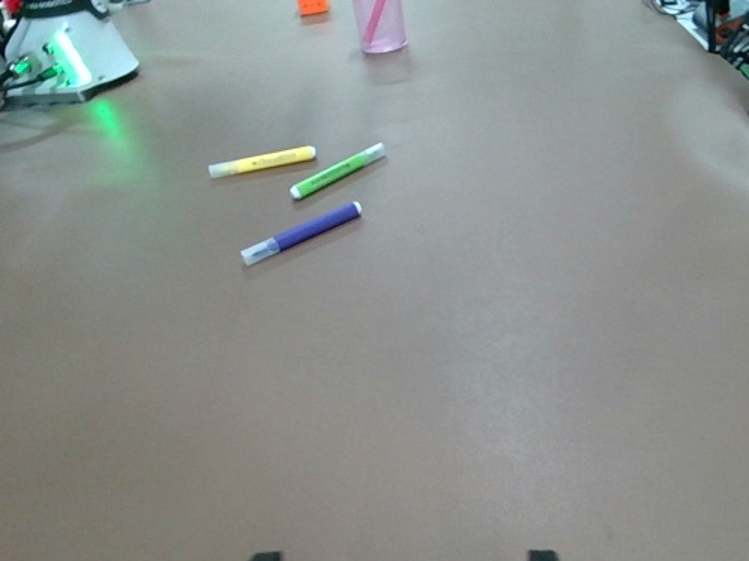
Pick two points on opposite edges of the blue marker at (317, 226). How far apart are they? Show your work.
Real size ≈ 13.1 cm
Edge pixels: (243, 259), (361, 207)
Size in pixels = √((361 - 243)² + (259 - 207)²) = 129 px
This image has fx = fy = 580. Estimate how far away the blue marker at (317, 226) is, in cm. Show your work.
Distance from the camera = focal length × real size / size in pixels = 580 × 13.1 / 129 = 58.9 cm
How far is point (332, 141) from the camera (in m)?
0.750
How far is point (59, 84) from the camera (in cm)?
96.1
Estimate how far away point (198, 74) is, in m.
1.015
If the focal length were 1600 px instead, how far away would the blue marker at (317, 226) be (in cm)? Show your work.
Distance from the camera = focal length × real size / size in pixels = 1600 × 13.1 / 129 = 162.5 cm
